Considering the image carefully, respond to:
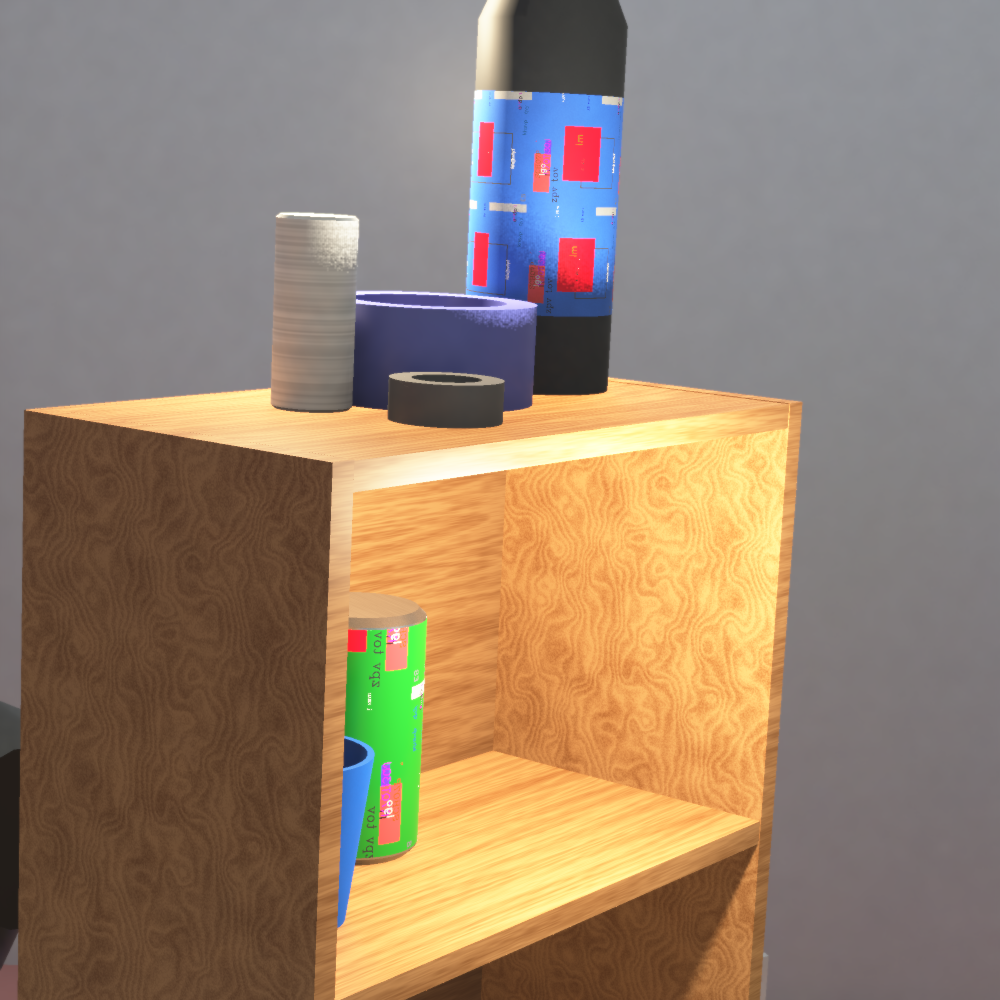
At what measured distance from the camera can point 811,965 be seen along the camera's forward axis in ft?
13.859

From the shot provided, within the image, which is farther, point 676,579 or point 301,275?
point 676,579

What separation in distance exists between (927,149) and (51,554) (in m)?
3.270

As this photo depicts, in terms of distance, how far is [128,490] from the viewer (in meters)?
0.886

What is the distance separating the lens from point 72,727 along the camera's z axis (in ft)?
3.029

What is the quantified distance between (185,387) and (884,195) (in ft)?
4.477

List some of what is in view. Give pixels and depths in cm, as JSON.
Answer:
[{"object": "cylinder", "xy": [314, 312], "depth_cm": 95.3}]

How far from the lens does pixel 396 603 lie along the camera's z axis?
3.408ft

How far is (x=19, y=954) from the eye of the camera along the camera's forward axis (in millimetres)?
961

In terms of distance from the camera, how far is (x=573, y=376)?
1.077 m

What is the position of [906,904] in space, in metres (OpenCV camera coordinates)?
(0.803, 0.799, 4.203)

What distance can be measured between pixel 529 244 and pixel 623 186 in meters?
2.957

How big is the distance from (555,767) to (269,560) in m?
0.403

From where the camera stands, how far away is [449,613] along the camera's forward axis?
1.180 metres

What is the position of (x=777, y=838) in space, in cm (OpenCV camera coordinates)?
(54.5, 66.5, 418.2)

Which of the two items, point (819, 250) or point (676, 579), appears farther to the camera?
point (819, 250)

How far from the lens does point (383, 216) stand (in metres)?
3.986

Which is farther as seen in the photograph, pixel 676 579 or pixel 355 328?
pixel 676 579
